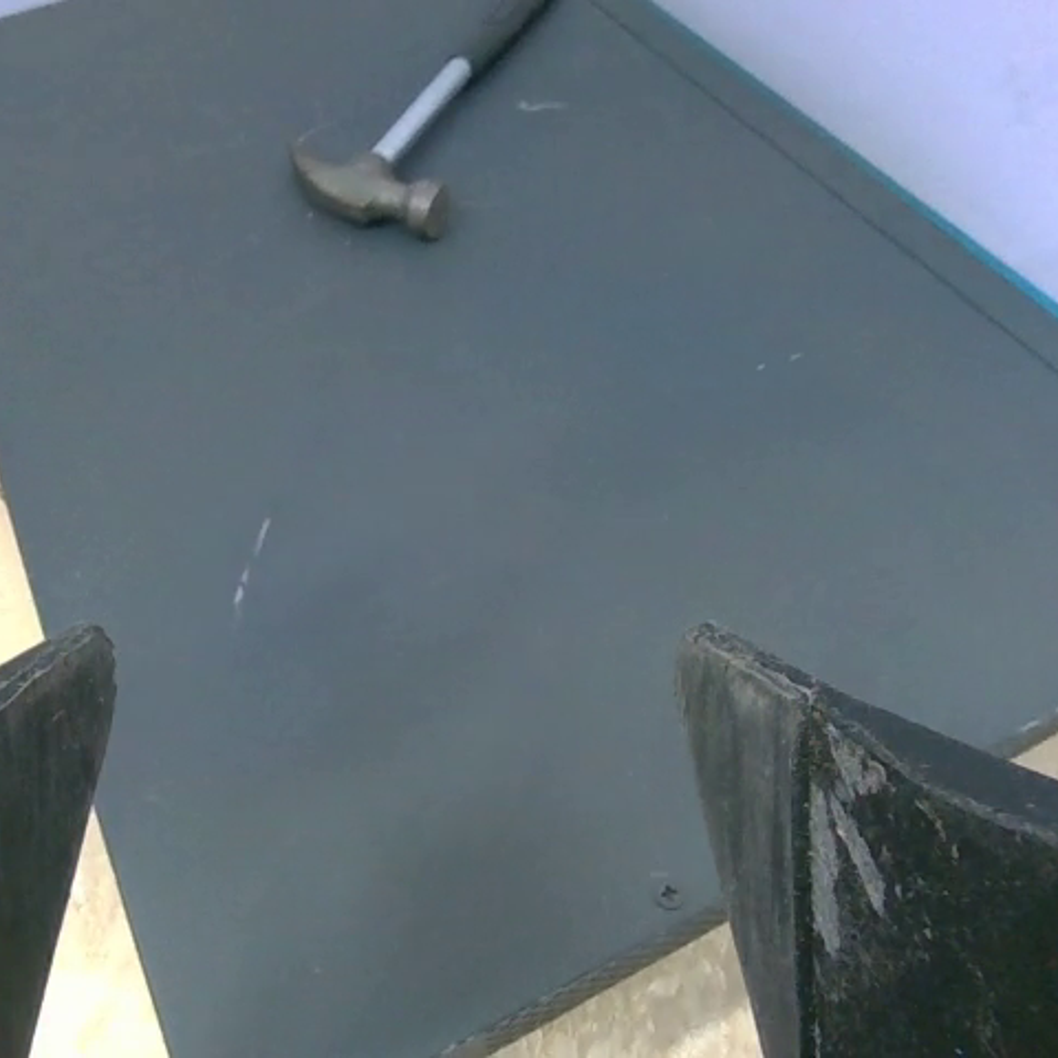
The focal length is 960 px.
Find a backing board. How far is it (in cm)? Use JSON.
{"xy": [402, 468], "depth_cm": 25.4}
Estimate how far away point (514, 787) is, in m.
0.204
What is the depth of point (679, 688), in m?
0.150
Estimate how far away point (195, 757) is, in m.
0.214
